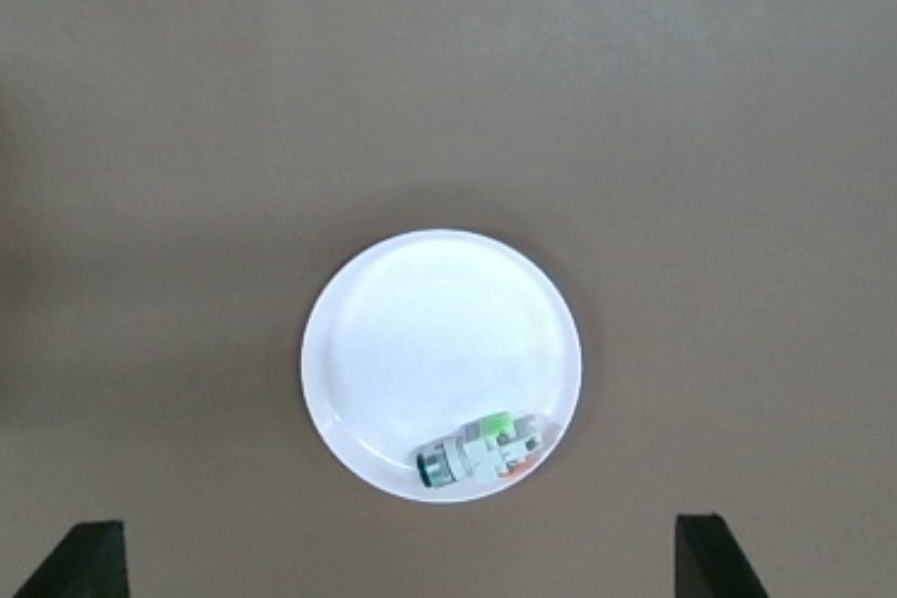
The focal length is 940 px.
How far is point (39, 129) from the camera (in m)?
0.614
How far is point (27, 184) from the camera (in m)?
0.618
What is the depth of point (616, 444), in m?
0.632
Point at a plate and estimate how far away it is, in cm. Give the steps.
Pixel: (440, 331)
Opposite edges: (302, 366), (579, 366)
Span in the image = 579 - 302 = 277 px
Physical span ≈ 18.3 cm
Distance = focal length × physical span / span in the image = 940 × 18.3 / 277 = 62.1 cm
